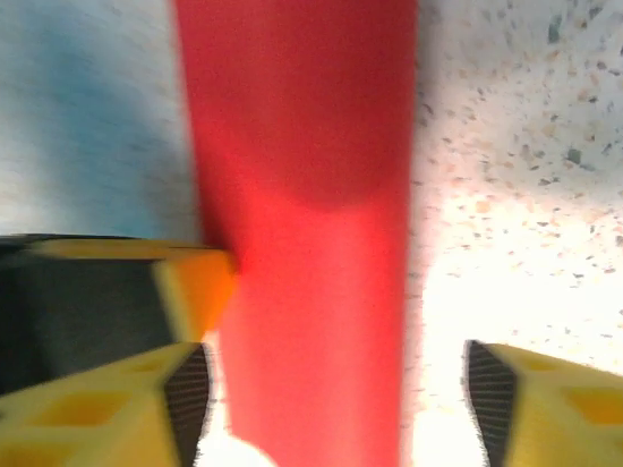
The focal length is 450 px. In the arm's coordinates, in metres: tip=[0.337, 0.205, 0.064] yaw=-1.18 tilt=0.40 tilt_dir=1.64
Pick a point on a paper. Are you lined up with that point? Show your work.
Paper: at (310, 218)
Going straight down, the gripper lands at: (401, 257)
Error right in the image ≈ -0.029 m
Error up in the image ≈ 0.012 m
Image right, in the arm's axes = (cos(yaw), sin(yaw)) = (cos(-1.18), sin(-1.18)) = (0.381, -0.925)
Image up, in the arm's axes = (-sin(yaw), cos(yaw)) = (0.925, 0.381)
Move = error right × image right + error up × image up = -0.029 × (0.381, -0.925) + 0.012 × (0.925, 0.381) = (0.000, 0.031) m
Goal = tip + move = (0.337, 0.205) + (0.000, 0.031) = (0.337, 0.236) m
Distance to move = √(0.000² + 0.031²) = 0.031 m
Lined up (within 0.02 m)? 0.031 ≥ 0.02, so no
